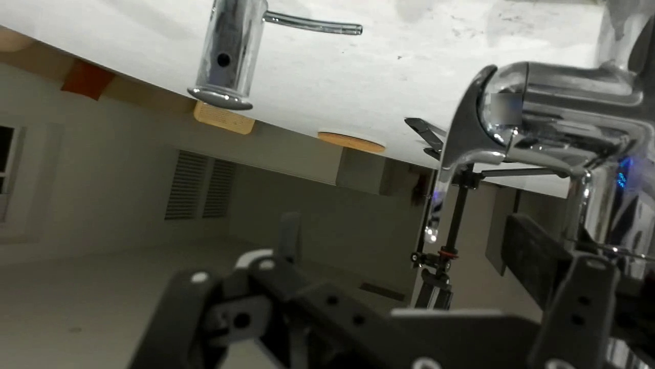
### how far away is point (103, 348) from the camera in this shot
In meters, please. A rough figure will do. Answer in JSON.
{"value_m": 3.74}

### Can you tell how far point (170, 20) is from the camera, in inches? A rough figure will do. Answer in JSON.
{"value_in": 14}

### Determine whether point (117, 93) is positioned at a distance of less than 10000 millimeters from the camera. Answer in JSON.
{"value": true}

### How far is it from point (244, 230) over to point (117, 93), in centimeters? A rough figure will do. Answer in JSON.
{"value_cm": 422}

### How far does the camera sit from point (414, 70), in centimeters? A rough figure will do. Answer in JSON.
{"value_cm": 34}

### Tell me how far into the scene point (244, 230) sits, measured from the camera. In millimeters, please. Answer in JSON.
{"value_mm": 8501}

